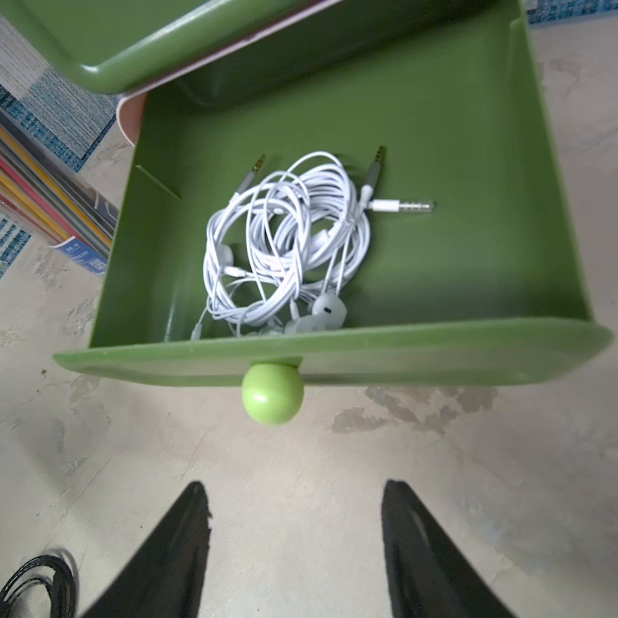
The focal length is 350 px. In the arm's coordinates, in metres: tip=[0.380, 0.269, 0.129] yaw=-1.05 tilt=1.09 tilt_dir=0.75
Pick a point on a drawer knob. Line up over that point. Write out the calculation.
Drawer knob: at (272, 393)
Going straight down, the gripper lands at: (384, 528)
Error right in the picture: about -0.016 m
Error up in the picture: about 0.036 m
Picture right, in the arm's axes = (cos(yaw), sin(yaw)) = (cos(-1.05), sin(-1.05)) = (0.498, -0.867)
Picture up, in the arm's axes = (-sin(yaw), cos(yaw)) = (0.867, 0.498)
Move = error right * picture right + error up * picture up = -0.016 * (0.498, -0.867) + 0.036 * (0.867, 0.498) = (0.023, 0.032) m
Target = tip + move = (0.380, 0.269) + (0.023, 0.032) = (0.403, 0.301) m
Length of the move = sqrt(0.023^2 + 0.032^2) = 0.039 m
Lined up to begin with (within 0.02 m)? 0.039 >= 0.02, so no
